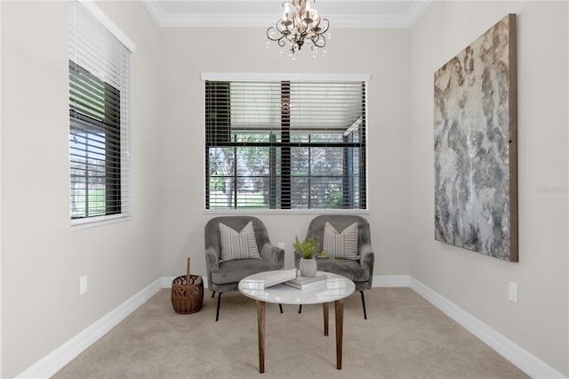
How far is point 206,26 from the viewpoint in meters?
3.98

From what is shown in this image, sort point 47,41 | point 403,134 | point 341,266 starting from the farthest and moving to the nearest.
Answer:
point 403,134, point 341,266, point 47,41

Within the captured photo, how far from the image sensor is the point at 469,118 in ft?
8.96

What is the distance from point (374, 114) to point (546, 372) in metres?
2.84

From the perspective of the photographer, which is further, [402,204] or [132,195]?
[402,204]

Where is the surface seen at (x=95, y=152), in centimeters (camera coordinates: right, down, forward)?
(-150, -29, 277)

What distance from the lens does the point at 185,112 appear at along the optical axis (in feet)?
13.1

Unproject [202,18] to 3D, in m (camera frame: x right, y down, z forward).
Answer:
(-0.93, -1.94, 3.94)

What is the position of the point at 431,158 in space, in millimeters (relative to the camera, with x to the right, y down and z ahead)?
(1469, -306, 3475)

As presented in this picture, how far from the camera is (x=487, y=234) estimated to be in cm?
250

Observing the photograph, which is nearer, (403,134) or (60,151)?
(60,151)

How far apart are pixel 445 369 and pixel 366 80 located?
9.97 ft

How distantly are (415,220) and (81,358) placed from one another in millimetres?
3315

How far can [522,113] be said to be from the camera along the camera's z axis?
222cm

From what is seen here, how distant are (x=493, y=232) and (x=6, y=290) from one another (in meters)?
2.97

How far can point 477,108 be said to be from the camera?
8.59 ft

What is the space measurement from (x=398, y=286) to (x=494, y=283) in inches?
62.7

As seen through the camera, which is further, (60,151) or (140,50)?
(140,50)

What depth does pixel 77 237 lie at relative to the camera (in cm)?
243

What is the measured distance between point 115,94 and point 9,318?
2.00 m

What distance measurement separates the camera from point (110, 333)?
2740 millimetres

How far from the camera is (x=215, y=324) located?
2889 millimetres

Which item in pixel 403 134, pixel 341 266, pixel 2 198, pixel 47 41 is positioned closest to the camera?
pixel 2 198
